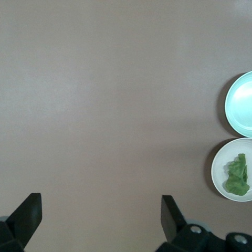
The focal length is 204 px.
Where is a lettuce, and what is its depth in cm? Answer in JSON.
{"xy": [237, 175], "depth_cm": 59.5}
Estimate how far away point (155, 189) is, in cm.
64.2
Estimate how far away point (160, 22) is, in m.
0.587
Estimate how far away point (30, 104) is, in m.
0.616
